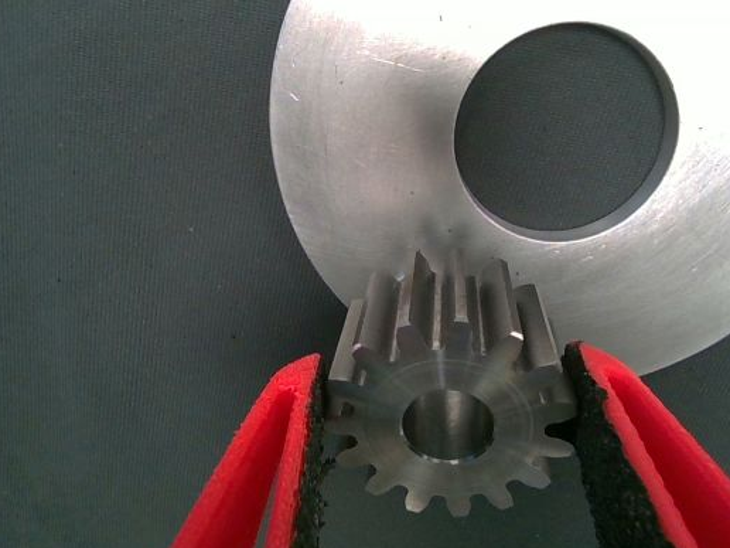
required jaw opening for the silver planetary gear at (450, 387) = 3.9cm.
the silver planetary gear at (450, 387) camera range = 8.6cm.
